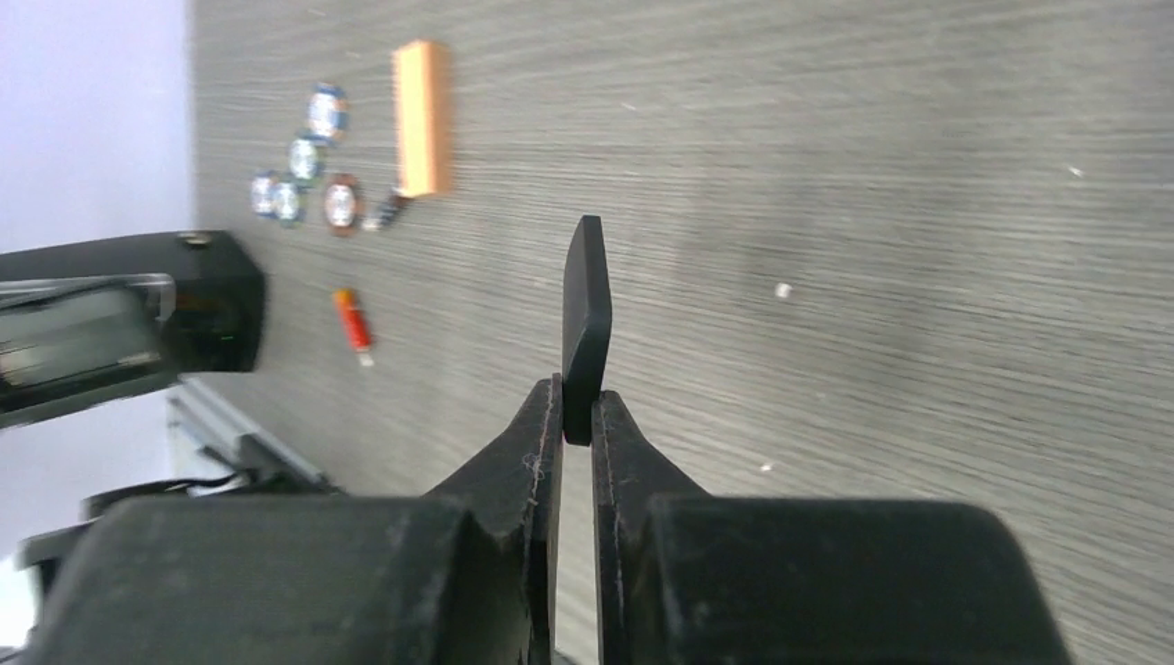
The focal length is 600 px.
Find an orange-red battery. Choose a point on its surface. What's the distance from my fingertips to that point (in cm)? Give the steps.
Where the fingertips would meet: at (578, 402), depth ≈ 14.9 cm
Orange-red battery: at (344, 297), depth ≈ 37.9 cm
Forward = object depth − fingertip depth = 37.9 − 14.9 = 23.0 cm
Right of the fingertips ≈ -15.3 cm
Down from the fingertips ≈ -4.1 cm
Total distance = √(forward² + right² + down²) = √(23.0² + (-15.3)² + (-4.1)²) = 27.9 cm
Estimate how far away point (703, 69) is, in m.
0.213
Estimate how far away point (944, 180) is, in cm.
16.8
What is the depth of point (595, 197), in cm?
25.0
